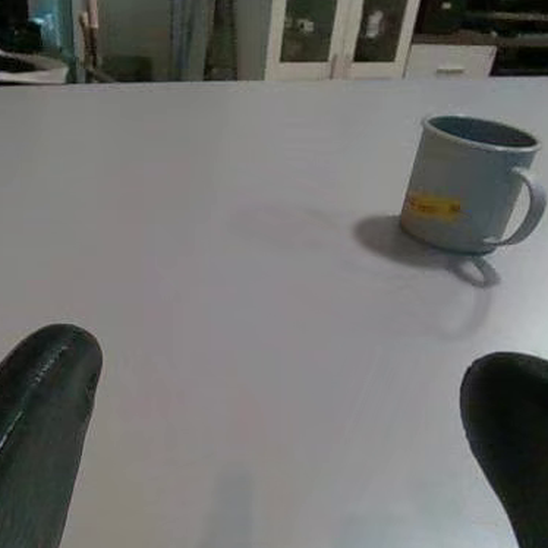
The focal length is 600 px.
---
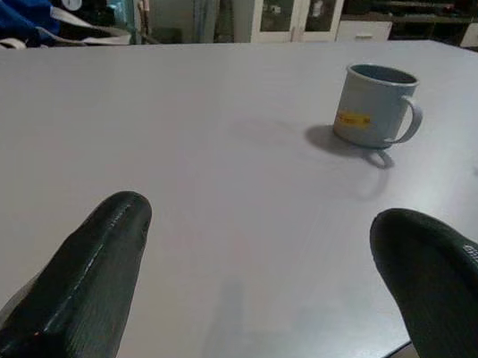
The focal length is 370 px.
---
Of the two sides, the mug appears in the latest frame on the right.
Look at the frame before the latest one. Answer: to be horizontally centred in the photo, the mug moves left.
